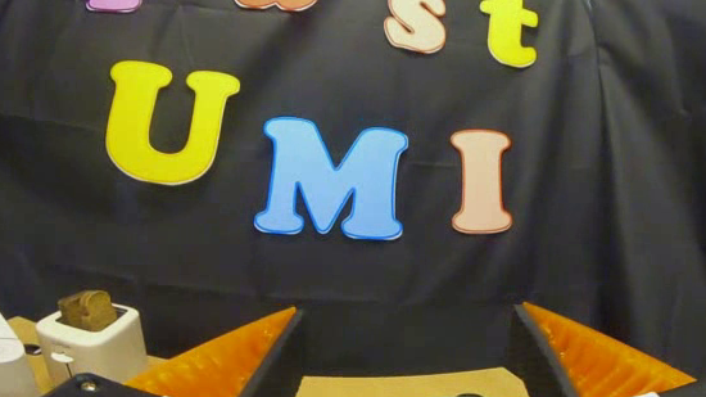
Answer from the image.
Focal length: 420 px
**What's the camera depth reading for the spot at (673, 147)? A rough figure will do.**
Around 83 cm.

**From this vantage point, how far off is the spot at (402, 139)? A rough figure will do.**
Around 101 cm.

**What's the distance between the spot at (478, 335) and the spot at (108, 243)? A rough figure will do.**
Around 94 cm.

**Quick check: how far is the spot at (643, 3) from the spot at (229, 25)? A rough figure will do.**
Around 125 cm.

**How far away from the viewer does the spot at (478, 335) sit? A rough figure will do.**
Around 96 cm.

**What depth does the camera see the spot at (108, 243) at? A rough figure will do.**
Around 89 cm.

